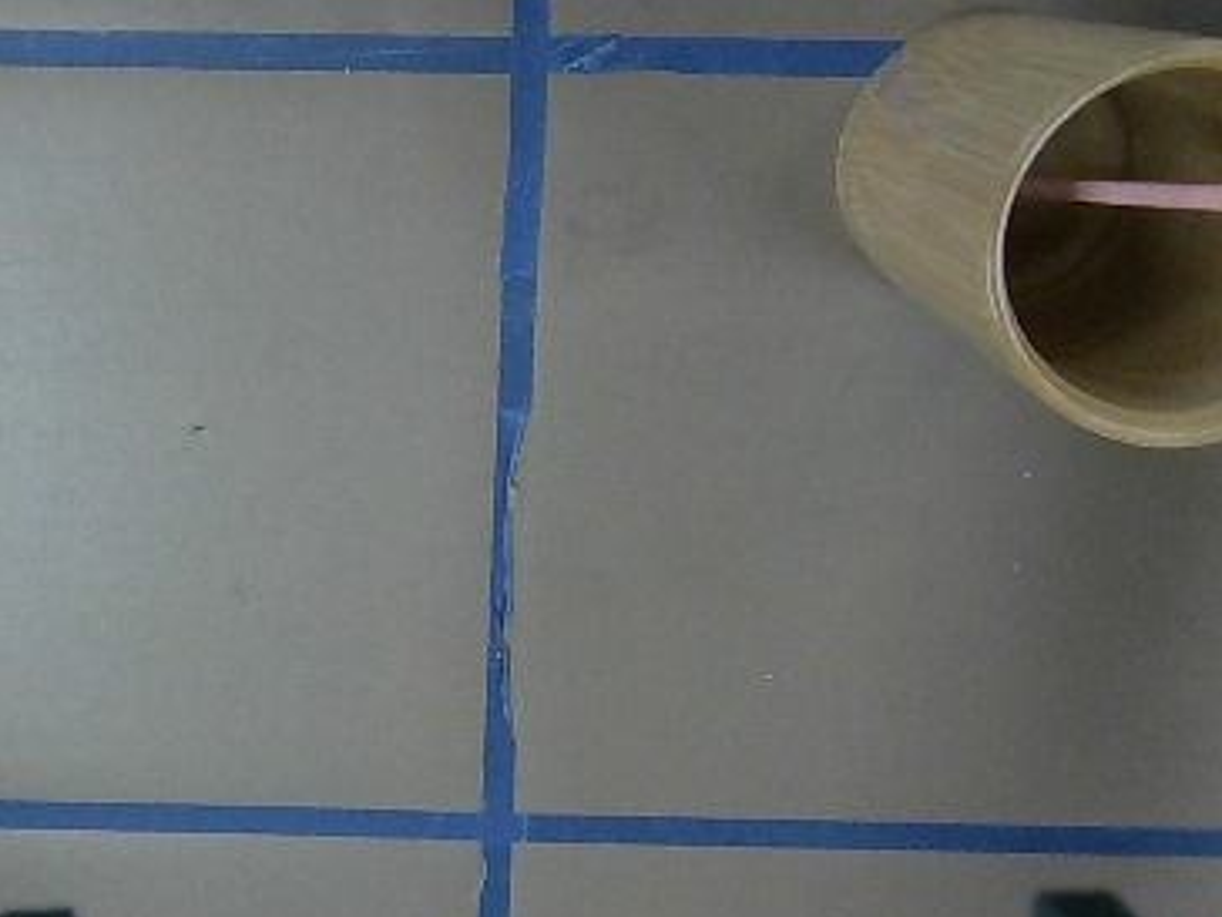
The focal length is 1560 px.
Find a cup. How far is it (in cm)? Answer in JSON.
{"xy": [1156, 327], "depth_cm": 36.9}
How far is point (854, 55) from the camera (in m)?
0.427
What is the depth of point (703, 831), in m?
0.491
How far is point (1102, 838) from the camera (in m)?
0.488
